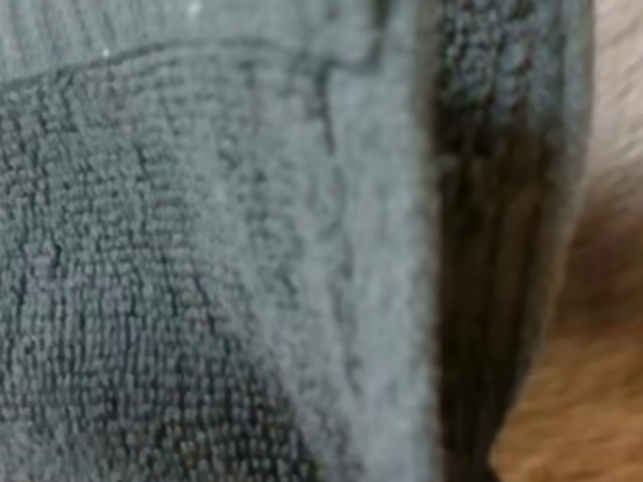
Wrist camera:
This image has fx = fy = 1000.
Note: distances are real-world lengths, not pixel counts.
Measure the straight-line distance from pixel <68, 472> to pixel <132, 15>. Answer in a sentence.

The direct distance between pixel <68, 472> and pixel <132, 15> works out to 0.077 metres.

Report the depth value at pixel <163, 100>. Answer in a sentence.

As far as I can tell, pixel <163, 100> is 0.145 metres from the camera.

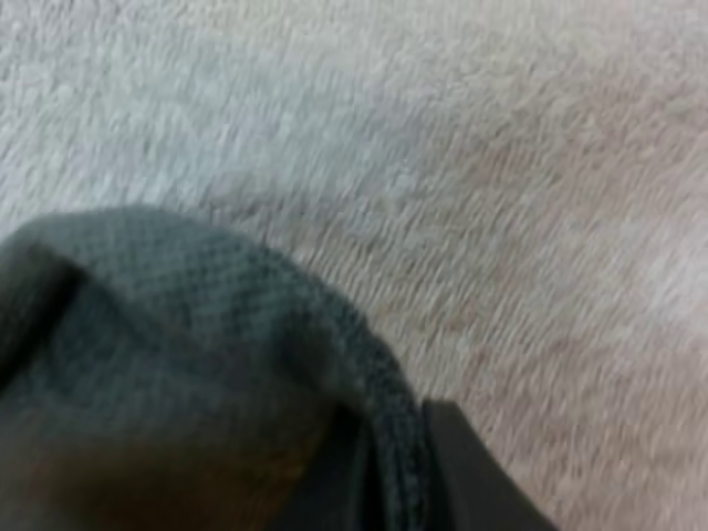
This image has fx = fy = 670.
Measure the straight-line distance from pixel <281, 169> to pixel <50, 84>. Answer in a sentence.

The direct distance between pixel <281, 169> and pixel <50, 84> works out to 0.075 metres.

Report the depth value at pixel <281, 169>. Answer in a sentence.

As far as I can tell, pixel <281, 169> is 0.213 metres from the camera.

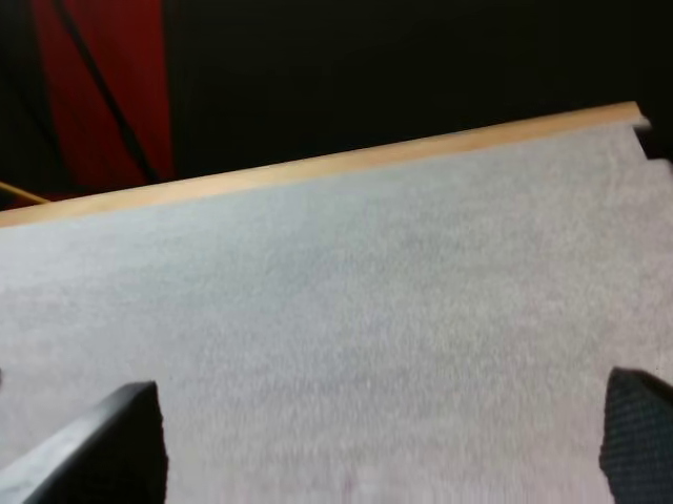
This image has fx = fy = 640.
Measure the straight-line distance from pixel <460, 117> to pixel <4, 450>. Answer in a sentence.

The direct distance between pixel <460, 117> and pixel <4, 450> works out to 0.998 metres.

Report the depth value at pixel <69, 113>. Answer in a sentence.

As far as I can tell, pixel <69, 113> is 1.460 metres from the camera.

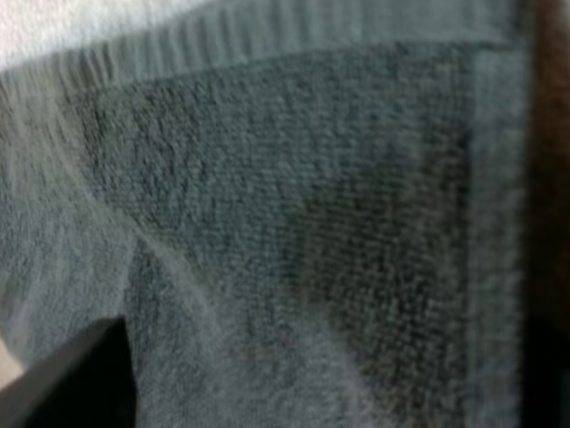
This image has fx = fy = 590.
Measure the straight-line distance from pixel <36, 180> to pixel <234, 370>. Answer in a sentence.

The direct distance between pixel <36, 180> and pixel <234, 370> works out to 0.133 metres.

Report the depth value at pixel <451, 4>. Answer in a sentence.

As far as I can tell, pixel <451, 4> is 0.090 metres from the camera.

